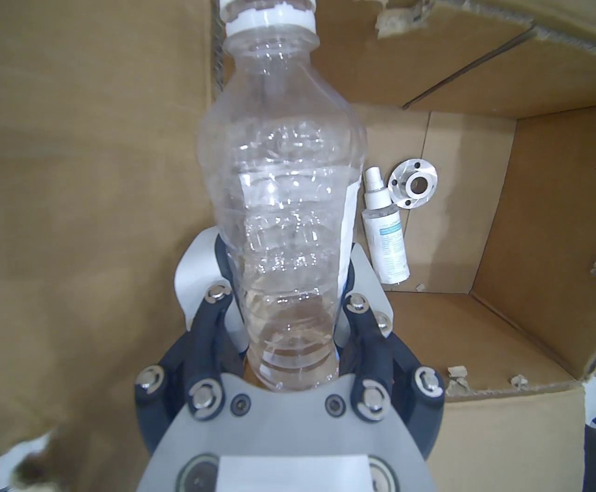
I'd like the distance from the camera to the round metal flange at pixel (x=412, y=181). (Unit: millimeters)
265 millimeters.
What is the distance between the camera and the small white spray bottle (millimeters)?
266 millimeters.
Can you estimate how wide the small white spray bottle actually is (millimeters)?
43 millimeters.
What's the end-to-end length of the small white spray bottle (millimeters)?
149 millimeters.
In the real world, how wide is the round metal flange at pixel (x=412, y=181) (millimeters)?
59 millimeters.
